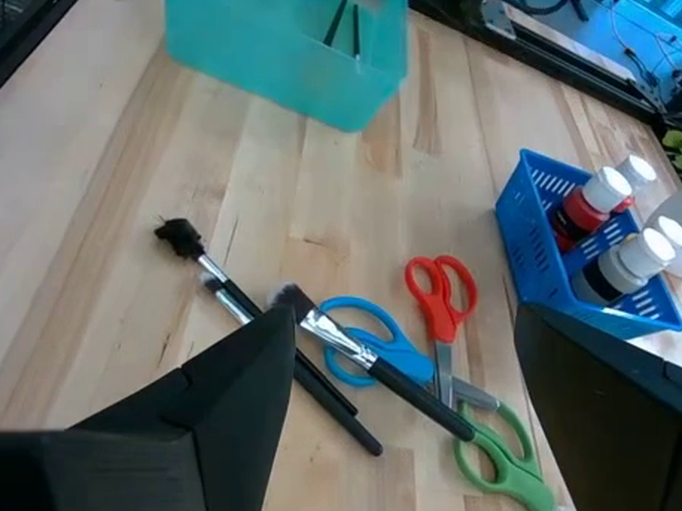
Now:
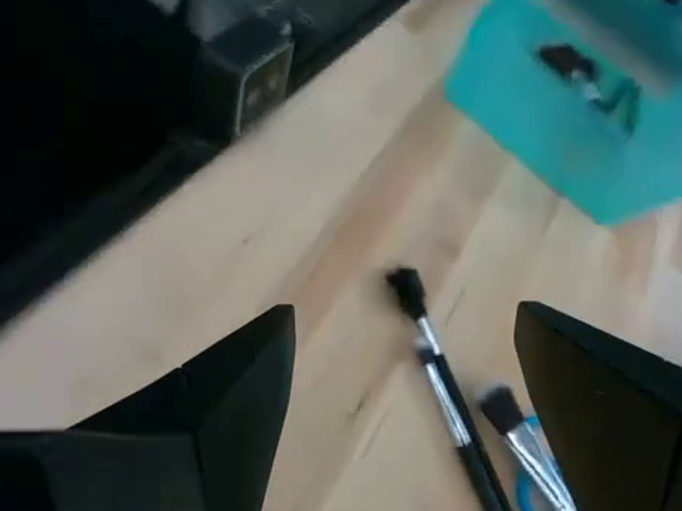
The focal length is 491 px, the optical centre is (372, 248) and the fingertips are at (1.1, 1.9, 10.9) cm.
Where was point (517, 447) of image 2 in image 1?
[313, 326]
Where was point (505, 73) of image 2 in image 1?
[222, 19]
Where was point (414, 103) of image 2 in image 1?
[139, 68]
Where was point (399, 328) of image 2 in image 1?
[182, 272]
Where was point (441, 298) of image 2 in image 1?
[216, 232]
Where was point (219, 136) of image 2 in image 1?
out of view
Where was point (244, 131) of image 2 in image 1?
out of view
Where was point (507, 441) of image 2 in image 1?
[304, 325]
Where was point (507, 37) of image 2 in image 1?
out of view
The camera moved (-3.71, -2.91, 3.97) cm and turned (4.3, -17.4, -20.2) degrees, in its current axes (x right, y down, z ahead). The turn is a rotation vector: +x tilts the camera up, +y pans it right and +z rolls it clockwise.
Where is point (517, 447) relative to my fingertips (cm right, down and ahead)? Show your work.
In image 1: (313, 326)
Lens distortion: small
Corrected for the turn = (313, 326) rotated by (-4.3, 17.4, 20.2) degrees = (430, 365)
Disparity in x = 430 − 517 = -87 px
Pixels from centre = 430 − 372 = 58 px
Depth = (focal length × move right − pixels from centre × move ahead) / disparity = (491 × (-3.71) − 58 × 3.97) / (-87) = (-1821.61 − 230.26) / (-87) = -2051.87 / (-87) = 23.6 cm
Right of the camera = (x − centre x) × depth / focal length = (517 − 372) × 23.6 / 491 = 7.0 cm
Down from the camera = (y − centre y) × depth / focal length = (447 − 248) × 23.6 / 491 = 9.6 cm
Offset = (right, down, depth) − fingertips = (7.0, 9.6, 23.6) − (1.1, 1.9, 10.9) = (5.9, 7.7, 12.7) cm
Between the fingers? no
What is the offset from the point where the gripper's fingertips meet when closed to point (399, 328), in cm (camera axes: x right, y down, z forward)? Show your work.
In image 1: (182, 272)
Lens distortion: small
Corrected for the turn = (182, 272) rotated by (-4.3, 17.4, 20.2) degrees = (334, 268)
Disparity in x = 334 − 399 = -65 px
Pixels from centre = 334 − 372 = -38 px
Depth = (focal length × move right − pixels from centre × move ahead) / disparity = (491 × (-3.71) − (-38) × 3.97) / (-65) = (-1821.61 − (-150.86)) / (-65) = -1670.75 / (-65) = 25.7 cm
Right of the camera = (x − centre x) × depth / focal length = (399 − 372) × 25.7 / 491 = 1.4 cm
Down from the camera = (y − centre y) × depth / focal length = (328 − 248) × 25.7 / 491 = 4.2 cm
Offset = (right, down, depth) − fingertips = (1.4, 4.2, 25.7) − (1.1, 1.9, 10.9) = (0.3, 2.3, 14.8) cm
Between the fingers? no
